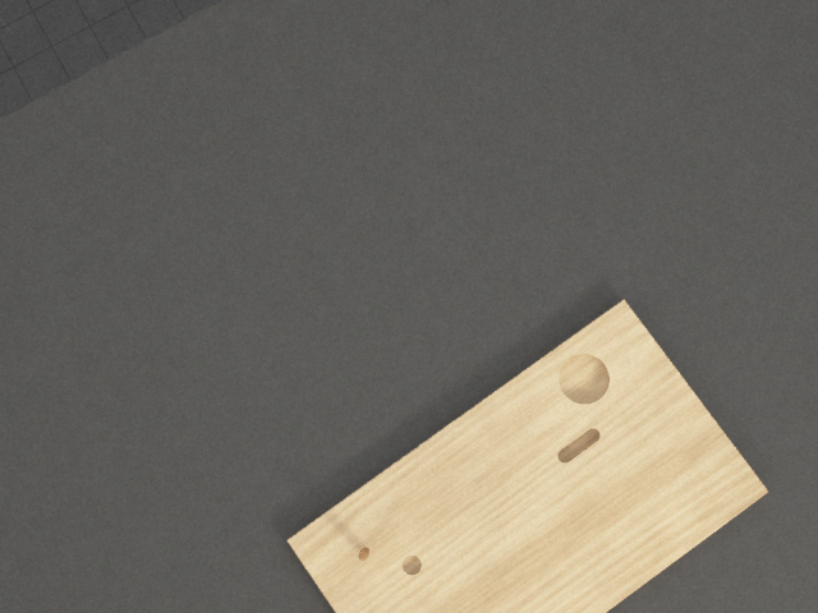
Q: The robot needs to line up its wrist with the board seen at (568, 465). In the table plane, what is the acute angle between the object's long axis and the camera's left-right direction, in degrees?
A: 35 deg
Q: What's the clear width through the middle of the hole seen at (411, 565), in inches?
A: 0.4in
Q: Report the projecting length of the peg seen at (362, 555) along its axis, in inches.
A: 0.8in
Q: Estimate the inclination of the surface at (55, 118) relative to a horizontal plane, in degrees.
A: 0 deg
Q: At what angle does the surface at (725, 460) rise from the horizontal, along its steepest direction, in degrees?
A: 0 deg
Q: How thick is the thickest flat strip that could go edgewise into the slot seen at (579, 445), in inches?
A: 0.3in
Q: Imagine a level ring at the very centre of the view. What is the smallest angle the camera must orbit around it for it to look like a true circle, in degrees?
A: 9 deg
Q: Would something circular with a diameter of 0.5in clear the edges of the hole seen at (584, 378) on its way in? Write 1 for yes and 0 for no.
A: 1
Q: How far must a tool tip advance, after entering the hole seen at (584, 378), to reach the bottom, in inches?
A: 0.2in
